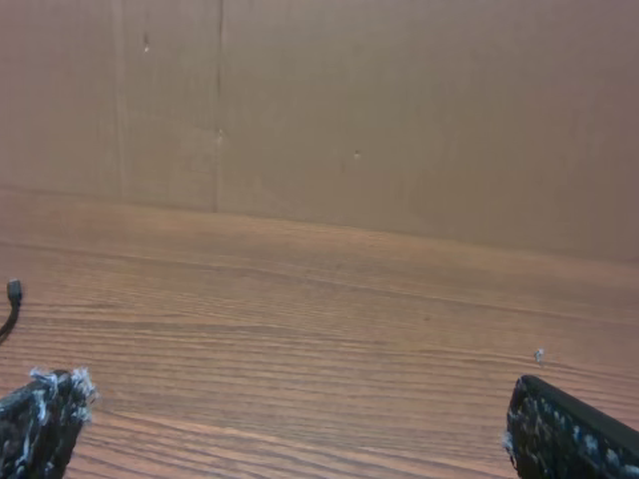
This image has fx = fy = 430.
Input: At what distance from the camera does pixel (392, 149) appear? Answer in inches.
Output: Around 23.3 inches.
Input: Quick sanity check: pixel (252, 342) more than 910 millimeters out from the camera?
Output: no
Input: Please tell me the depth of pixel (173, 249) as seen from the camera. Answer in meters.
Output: 0.521 meters or so.
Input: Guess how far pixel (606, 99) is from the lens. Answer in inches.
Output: It's about 22.0 inches away.
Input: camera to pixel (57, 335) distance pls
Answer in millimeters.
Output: 361 millimeters from the camera.
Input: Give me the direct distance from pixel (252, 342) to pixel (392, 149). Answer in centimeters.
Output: Around 33.7 centimeters, point to point.
